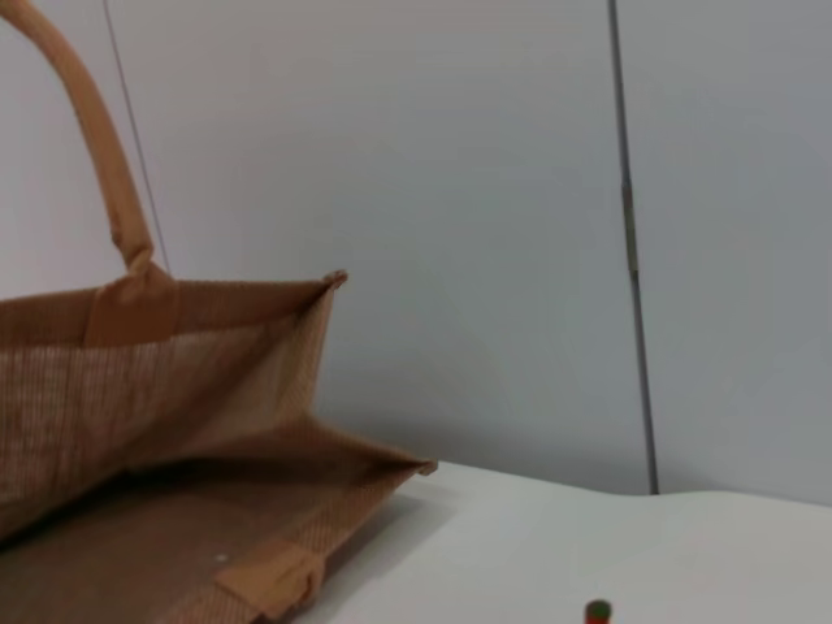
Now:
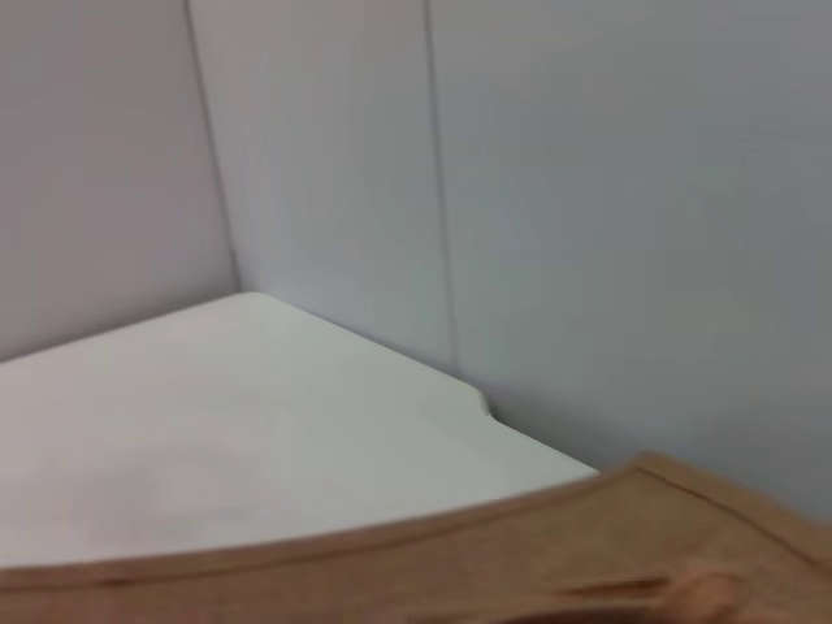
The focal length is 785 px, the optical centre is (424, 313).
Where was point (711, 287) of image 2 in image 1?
[399, 275]
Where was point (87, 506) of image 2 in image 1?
out of view
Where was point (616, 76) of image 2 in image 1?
[304, 118]
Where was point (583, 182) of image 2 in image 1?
[294, 208]
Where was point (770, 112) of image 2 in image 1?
[411, 133]
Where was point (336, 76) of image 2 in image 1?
[72, 147]
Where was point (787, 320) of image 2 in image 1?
[452, 289]
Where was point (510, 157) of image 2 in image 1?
[235, 197]
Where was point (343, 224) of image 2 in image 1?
[95, 285]
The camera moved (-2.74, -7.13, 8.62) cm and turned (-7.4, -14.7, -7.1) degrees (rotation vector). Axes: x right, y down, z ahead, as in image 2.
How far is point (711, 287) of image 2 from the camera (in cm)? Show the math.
Same point in image 1: (399, 275)
Lens distortion: small
Corrected for the turn = (399, 275) rotated by (7.4, 14.7, 7.1) degrees = (616, 179)
Disparity in y = 179 - 287 = -108 px
Pixels from centre = 179 - 313 = -134 px
Depth = (focal length × move down - pixels from centre × move ahead) / disparity = (785 × (-7.13) - (-134) × 8.62) / (-108) = (-5597.05 - (-1155.08)) / (-108) = -4441.97 / (-108) = 41.1 cm
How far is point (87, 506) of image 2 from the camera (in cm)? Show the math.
Same point in image 1: out of view, so can't triangulate
Depth ≈ 52.8 cm
